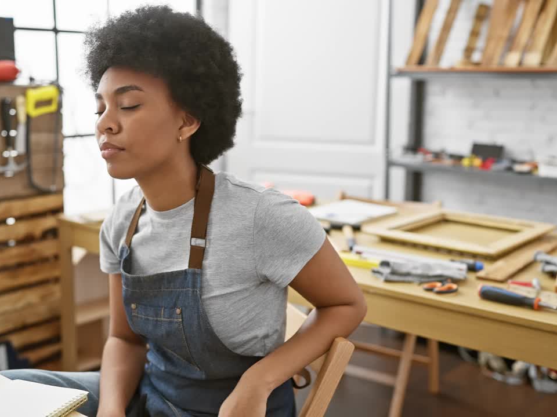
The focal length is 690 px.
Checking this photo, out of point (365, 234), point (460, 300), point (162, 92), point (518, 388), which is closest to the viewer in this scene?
point (162, 92)

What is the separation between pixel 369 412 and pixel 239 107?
1.89 metres

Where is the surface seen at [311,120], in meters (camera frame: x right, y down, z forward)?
(0.21, -0.56, 4.40)

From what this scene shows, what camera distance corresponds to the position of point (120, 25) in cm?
137

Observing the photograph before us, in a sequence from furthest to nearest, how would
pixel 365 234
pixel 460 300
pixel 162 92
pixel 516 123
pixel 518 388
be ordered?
pixel 516 123, pixel 518 388, pixel 365 234, pixel 460 300, pixel 162 92

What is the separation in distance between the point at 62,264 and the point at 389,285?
1546 mm

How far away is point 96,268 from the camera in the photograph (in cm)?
315

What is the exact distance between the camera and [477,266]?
2.01 metres

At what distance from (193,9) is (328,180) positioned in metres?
1.51

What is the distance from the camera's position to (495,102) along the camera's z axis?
4099 mm

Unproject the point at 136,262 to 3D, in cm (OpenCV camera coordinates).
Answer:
(-31, 12, 149)

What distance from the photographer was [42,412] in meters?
1.05

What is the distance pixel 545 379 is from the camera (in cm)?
322

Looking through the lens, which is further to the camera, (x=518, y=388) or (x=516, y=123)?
(x=516, y=123)

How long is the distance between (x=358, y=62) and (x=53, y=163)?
2108 millimetres

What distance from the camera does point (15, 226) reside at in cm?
276

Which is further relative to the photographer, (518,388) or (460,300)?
(518,388)

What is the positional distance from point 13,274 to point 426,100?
8.90ft

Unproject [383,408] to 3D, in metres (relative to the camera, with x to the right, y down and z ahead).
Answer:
(0.45, 0.86, 2.99)

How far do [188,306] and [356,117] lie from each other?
3.11 m

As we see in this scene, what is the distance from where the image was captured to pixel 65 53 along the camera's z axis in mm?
3728

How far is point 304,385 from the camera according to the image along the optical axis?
1535mm
